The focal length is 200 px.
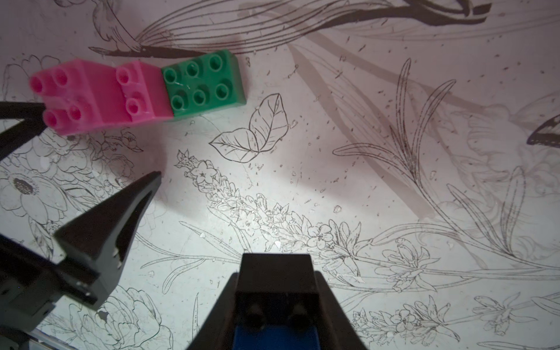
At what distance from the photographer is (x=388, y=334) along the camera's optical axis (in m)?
0.18

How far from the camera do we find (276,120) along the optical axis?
147mm

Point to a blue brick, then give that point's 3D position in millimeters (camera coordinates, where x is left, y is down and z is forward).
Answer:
(276,337), at (2, 59, 79)

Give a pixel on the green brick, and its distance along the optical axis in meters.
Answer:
(203, 87), 0.129 meters

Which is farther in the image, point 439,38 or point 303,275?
point 439,38

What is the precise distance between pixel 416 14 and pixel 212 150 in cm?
16.2

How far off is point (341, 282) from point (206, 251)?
123mm

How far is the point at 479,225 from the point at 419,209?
0.04 meters

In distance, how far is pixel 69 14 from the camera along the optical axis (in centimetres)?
14.8

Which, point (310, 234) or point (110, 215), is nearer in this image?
point (110, 215)

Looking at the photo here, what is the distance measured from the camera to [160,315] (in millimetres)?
212

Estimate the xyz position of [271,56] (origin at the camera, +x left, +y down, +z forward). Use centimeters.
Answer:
(0.6, -7.7, 13.7)

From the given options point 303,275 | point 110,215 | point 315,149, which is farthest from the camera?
point 315,149

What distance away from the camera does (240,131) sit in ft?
0.50

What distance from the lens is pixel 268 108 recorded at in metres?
0.15

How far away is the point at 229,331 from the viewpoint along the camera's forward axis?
0.230 feet

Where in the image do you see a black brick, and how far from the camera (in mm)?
[274, 273], 87 mm

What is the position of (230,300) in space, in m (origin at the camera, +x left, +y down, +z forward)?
(0.019, 0.044, 0.075)

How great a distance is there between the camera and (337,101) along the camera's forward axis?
5.47 inches

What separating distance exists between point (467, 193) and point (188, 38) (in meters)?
0.23
